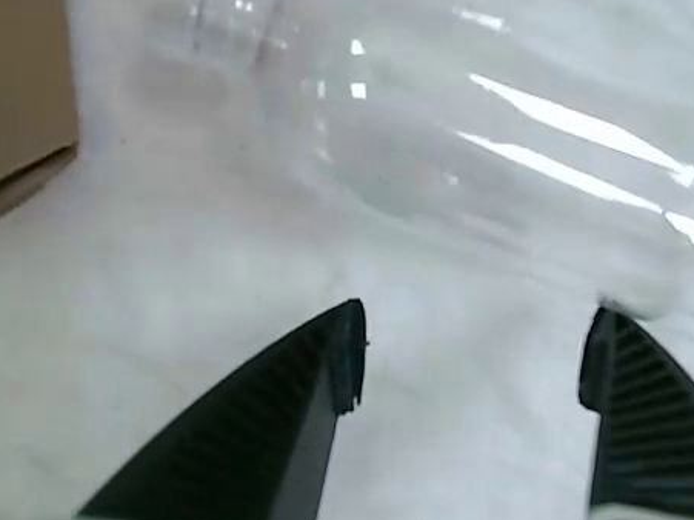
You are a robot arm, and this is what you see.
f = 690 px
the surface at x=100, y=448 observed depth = 0.170 m
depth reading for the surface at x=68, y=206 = 0.148 m
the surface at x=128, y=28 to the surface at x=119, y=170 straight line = 0.028 m
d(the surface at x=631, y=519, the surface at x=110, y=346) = 0.118 m
